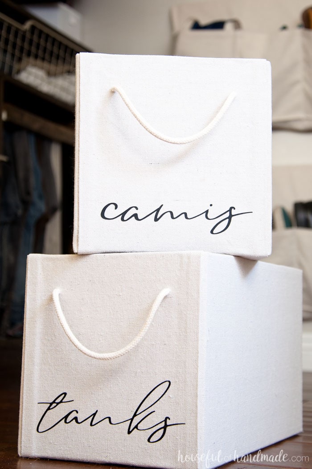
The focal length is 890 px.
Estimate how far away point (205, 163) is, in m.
0.980
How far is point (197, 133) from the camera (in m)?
0.969
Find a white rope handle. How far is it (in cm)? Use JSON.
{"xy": [170, 139], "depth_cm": 96.3}
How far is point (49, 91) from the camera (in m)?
2.212
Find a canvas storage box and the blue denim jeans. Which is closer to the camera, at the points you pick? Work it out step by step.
Canvas storage box: at (173, 154), depth ≈ 98.0 cm
Blue denim jeans: at (27, 237), depth ≈ 210.0 cm
Compare the depths: 98.0 < 210.0
Closer to the camera: canvas storage box
